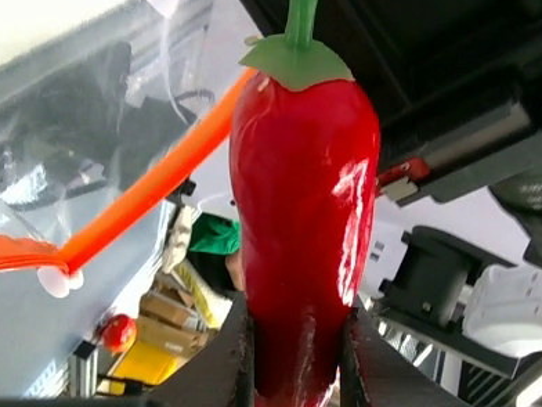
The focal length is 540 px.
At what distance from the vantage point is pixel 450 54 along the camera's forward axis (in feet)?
0.456

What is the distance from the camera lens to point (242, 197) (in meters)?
0.106

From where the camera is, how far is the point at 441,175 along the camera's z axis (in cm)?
15.0

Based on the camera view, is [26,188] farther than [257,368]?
Yes

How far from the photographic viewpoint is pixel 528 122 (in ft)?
0.447

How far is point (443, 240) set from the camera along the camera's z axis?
418 mm

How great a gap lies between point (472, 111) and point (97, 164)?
0.554 metres

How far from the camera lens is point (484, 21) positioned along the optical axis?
134mm

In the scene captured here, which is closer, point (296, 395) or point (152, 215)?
point (296, 395)

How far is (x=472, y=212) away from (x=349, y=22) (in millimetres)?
287

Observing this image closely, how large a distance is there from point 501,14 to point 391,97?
3.4cm

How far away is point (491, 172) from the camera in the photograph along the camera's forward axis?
14.7cm

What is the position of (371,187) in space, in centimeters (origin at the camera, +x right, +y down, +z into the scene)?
(2.0, -0.3, 10.6)

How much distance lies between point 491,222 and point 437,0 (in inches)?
11.40

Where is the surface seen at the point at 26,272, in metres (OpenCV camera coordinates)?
(-0.266, 0.074, 0.594)

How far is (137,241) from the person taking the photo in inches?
35.21

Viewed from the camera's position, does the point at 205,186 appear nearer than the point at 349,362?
No

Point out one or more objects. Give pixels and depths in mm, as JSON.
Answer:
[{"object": "chili", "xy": [304, 184], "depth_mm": 98}]
